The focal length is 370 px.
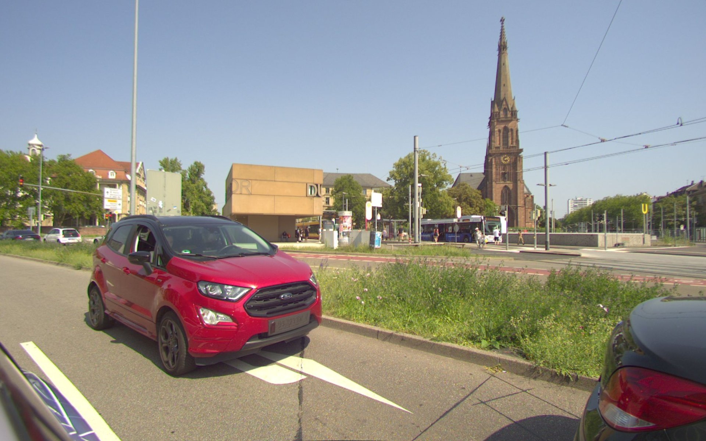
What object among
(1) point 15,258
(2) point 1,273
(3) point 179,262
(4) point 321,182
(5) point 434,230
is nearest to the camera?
(3) point 179,262

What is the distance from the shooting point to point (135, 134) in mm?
13878

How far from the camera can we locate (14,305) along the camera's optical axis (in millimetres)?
7081

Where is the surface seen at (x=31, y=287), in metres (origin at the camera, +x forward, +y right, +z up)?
(9.36, -8.06, -1.68)

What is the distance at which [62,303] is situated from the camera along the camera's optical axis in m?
7.27

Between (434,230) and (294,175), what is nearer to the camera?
(294,175)

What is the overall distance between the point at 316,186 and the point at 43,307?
105 ft

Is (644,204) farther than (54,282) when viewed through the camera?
Yes

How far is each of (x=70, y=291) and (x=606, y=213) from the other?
38.5 m

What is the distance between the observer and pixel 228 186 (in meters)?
39.9

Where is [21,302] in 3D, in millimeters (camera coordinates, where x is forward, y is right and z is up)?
(7440, -6622, -1646)

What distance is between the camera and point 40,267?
14.7 meters

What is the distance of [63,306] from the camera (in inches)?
276

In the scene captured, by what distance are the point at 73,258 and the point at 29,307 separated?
329 inches

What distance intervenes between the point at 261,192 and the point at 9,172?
78.8 meters

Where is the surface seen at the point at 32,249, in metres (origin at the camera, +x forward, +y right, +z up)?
(19.62, -16.87, -1.58)

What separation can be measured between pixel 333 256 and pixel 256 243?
15239mm

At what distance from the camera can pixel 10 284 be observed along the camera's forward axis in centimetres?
1003

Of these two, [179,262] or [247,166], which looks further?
[247,166]

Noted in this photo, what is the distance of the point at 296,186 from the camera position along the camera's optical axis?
37.4 meters

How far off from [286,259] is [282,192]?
33019 millimetres

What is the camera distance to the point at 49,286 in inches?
375

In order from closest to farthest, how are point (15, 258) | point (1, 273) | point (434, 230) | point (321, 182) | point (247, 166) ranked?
point (1, 273)
point (15, 258)
point (247, 166)
point (321, 182)
point (434, 230)
